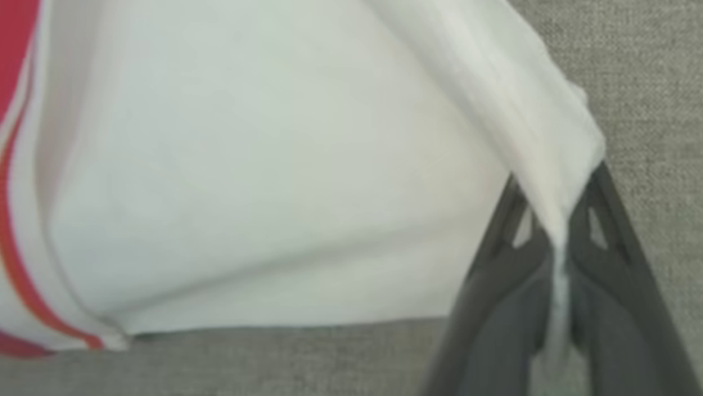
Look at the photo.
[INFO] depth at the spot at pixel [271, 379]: 5.4 inches
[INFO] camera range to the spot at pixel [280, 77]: 5.5 inches
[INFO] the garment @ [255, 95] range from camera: 5.6 inches
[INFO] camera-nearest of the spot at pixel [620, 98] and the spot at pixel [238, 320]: the spot at pixel [620, 98]
